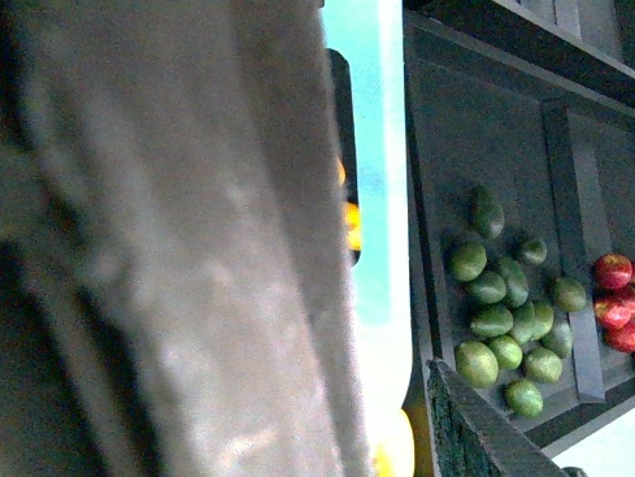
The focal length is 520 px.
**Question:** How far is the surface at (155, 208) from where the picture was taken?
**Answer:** It's 2.7 in away.

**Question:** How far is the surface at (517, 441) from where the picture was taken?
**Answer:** It's 3.0 in away.

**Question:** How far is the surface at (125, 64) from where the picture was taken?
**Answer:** It's 2.7 in away.

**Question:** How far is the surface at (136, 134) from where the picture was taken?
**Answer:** It's 2.7 in away.

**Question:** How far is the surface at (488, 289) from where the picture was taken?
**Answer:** It's 32.5 in away.

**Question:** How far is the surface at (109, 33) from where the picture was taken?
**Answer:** It's 2.6 in away.

